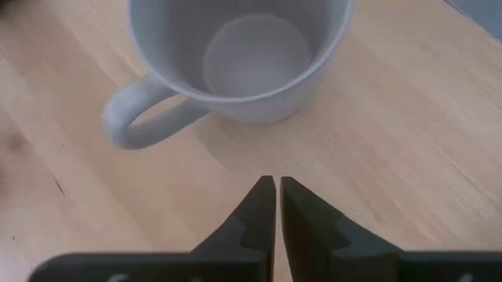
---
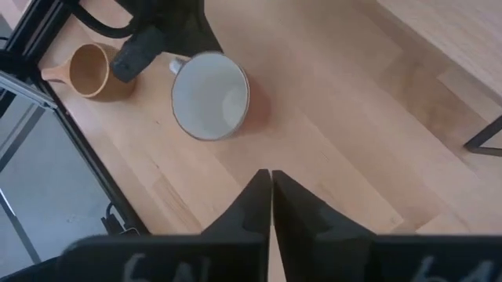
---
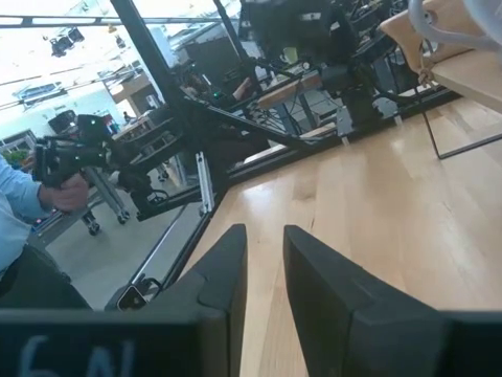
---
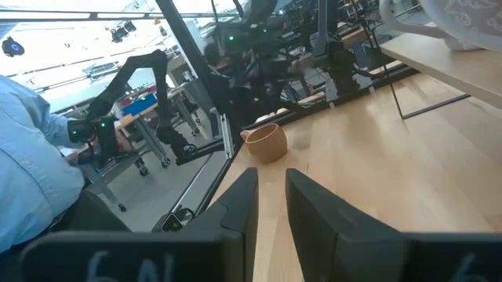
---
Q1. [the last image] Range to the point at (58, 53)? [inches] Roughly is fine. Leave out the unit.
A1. 144

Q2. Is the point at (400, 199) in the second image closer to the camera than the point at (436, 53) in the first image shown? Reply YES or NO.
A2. NO.

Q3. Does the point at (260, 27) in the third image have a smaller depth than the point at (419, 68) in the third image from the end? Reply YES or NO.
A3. NO.

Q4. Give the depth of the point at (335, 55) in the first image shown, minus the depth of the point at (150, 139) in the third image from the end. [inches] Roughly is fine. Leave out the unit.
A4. -9

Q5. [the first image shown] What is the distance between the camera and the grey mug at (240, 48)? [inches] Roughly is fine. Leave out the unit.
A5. 8

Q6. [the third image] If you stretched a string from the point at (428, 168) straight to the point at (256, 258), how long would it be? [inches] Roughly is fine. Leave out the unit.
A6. 11

